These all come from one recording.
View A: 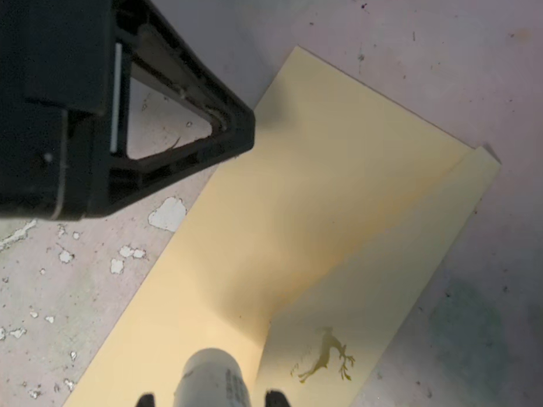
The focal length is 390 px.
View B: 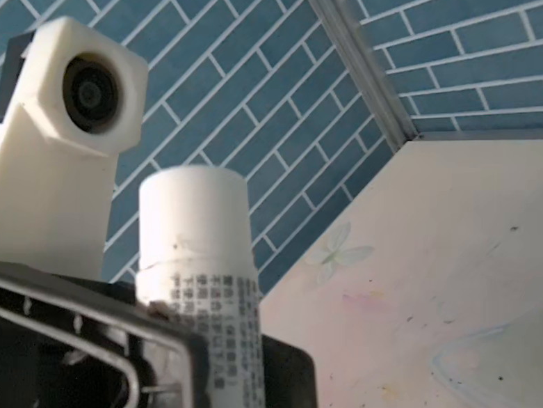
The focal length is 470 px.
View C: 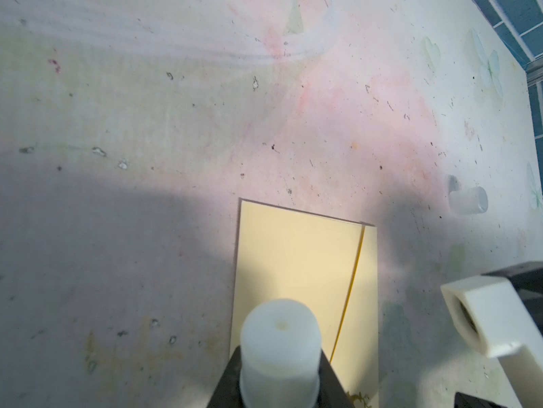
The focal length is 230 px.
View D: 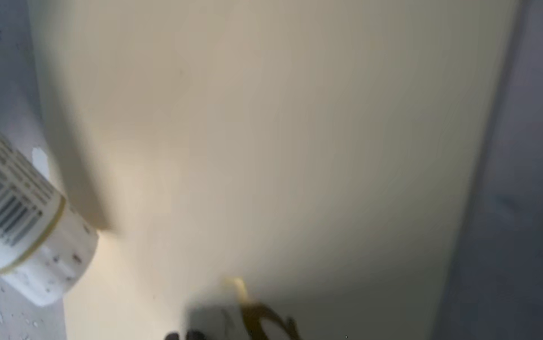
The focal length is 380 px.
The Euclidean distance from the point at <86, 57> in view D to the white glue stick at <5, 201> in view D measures 4 cm.
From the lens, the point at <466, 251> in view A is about 20 cm away.
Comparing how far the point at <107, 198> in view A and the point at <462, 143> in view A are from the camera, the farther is the point at <462, 143> in view A.
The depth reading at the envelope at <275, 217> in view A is 20 cm.
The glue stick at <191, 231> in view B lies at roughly 9 cm from the camera.
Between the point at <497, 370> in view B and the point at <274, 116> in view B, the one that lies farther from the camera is the point at <274, 116> in view B.
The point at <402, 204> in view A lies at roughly 20 cm from the camera.
